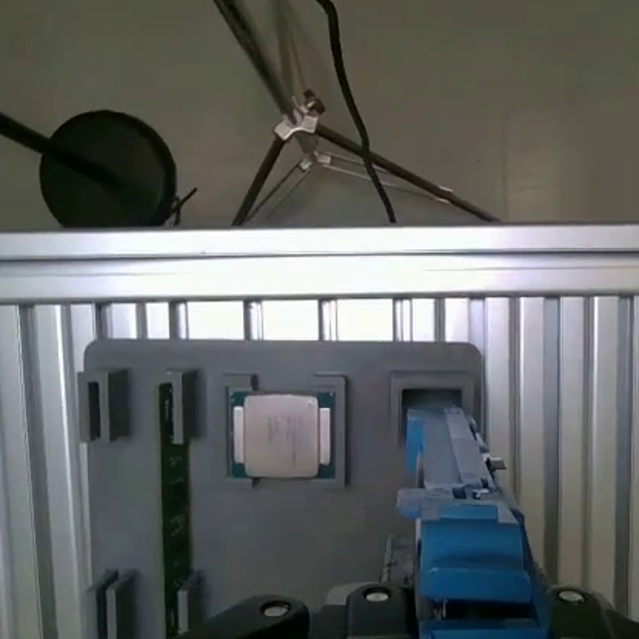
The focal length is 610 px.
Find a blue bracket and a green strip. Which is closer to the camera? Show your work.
Blue bracket: pixel (484, 628), depth ≈ 10.0 cm
Green strip: pixel (176, 454), depth ≈ 30.3 cm
Comparison: 10.0 < 30.3
Answer: blue bracket
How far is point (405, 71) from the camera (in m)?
1.119
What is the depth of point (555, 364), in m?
0.329
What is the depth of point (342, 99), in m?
1.117
